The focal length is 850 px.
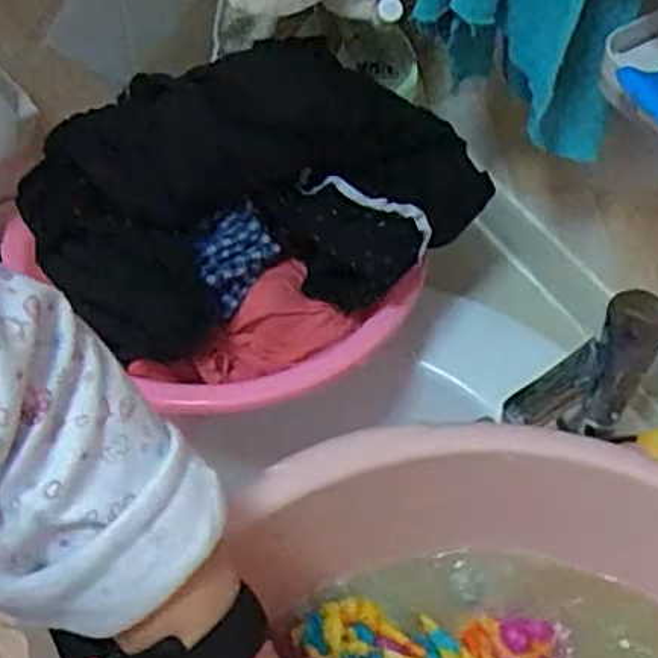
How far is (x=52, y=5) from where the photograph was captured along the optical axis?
0.656 metres

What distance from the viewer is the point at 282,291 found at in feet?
2.142

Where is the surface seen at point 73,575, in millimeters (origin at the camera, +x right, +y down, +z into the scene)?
(-99, 95, 332)

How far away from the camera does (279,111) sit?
63.2cm

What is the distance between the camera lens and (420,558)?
0.563 metres

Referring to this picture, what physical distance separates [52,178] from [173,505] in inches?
13.83

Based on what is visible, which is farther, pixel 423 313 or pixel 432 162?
pixel 423 313

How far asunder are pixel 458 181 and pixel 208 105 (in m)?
0.201

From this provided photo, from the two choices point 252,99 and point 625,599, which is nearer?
point 625,599

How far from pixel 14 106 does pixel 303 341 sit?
0.904ft

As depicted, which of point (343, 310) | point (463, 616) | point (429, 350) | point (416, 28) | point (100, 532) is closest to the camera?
point (100, 532)

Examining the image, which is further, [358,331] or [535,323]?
[535,323]

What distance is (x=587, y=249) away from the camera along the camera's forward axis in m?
0.772

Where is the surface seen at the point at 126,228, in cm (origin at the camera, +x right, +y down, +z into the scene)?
(-14.9, -7.4, 62.2)

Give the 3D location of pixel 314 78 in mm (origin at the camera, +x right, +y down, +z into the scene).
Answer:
(-11, -188, 631)

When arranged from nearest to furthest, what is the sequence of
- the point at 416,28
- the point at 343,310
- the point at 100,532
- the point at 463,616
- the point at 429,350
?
the point at 100,532
the point at 463,616
the point at 416,28
the point at 343,310
the point at 429,350

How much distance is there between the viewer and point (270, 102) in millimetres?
631

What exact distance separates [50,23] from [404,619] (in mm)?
521

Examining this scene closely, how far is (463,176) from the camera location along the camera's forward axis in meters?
0.665

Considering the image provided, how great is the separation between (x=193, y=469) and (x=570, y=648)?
0.296 m

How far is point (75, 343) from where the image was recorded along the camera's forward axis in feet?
1.075

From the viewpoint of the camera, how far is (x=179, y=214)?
629mm
